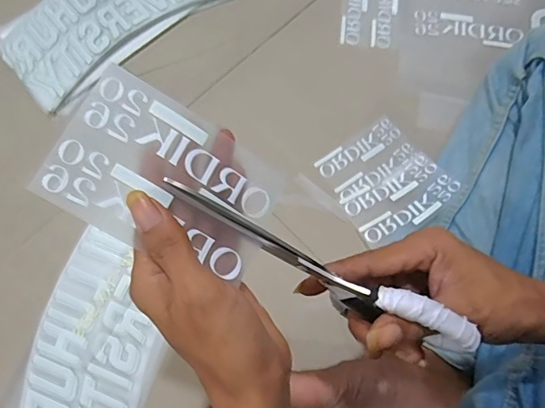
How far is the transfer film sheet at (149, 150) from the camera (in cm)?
24.4
